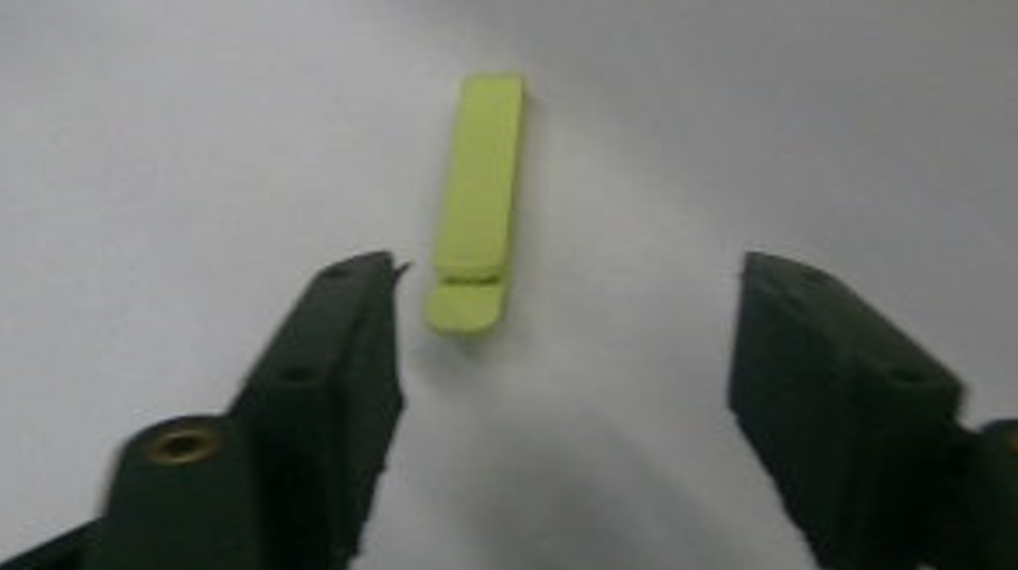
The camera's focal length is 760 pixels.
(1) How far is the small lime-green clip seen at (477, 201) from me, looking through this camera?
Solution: About 14 cm.
